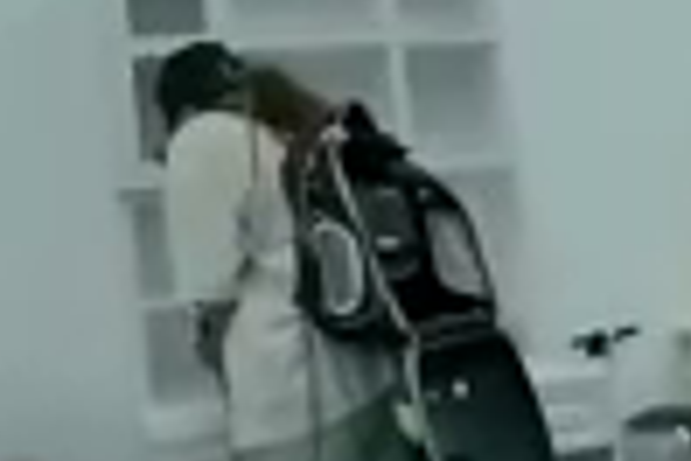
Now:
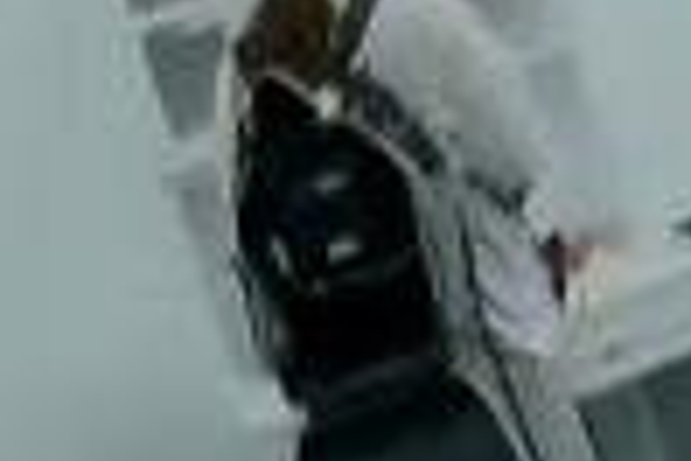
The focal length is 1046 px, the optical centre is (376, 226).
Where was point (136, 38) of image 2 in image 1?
[128, 60]
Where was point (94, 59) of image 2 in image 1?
[84, 71]
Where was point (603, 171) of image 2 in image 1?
[519, 276]
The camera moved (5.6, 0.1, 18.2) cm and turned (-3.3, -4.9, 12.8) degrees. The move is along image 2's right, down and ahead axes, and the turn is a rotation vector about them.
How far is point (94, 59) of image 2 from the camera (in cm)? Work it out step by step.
In image 1: (84, 71)
Lens distortion: too large to triangulate
Depth by eye ≈ 221.0 cm
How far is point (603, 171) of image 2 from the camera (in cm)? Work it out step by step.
In image 1: (519, 276)
Lens distortion: small
Without the rotation = (519, 276) rotated by (3.3, 4.9, -12.8) degrees = (612, 173)
Disparity in x = 612 - 603 = 9 px, too small to triangulate
Depth by eye ≈ 238.0 cm
